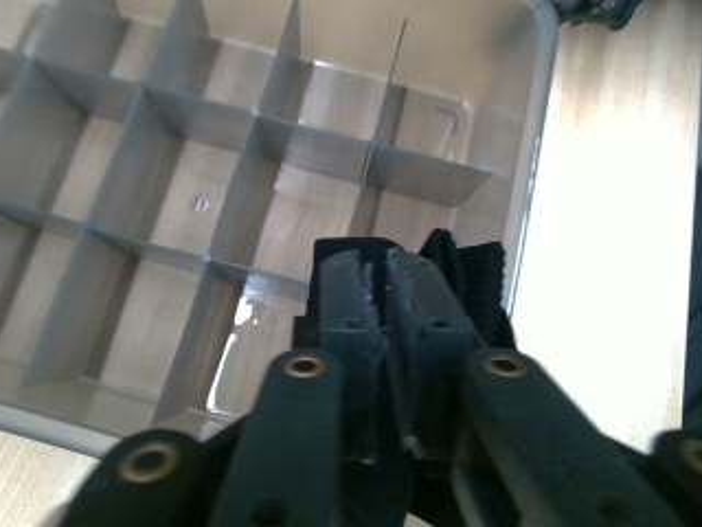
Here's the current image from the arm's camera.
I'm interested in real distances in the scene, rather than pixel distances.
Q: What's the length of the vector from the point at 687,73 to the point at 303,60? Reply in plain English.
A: Taking depth into account, the point at 687,73 and the point at 303,60 are 24 cm apart.
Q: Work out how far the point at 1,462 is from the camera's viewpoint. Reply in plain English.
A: The range from the camera to the point at 1,462 is 23 cm.
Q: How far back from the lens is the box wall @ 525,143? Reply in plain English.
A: The estimated depth of the box wall @ 525,143 from the camera is 20 cm.
